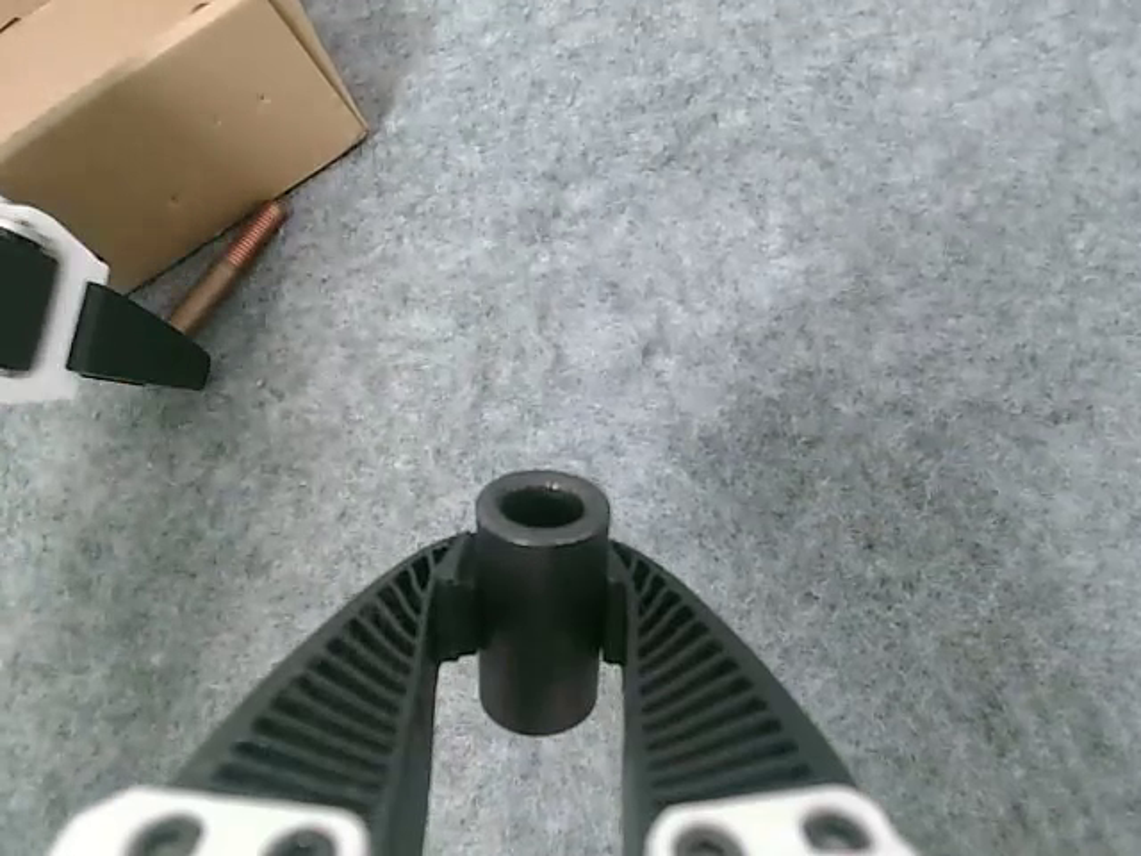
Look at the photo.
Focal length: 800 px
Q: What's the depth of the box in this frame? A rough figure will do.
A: 10 inches.
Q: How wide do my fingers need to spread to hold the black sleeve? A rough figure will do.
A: 1 inch.
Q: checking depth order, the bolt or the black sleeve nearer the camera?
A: The black sleeve.
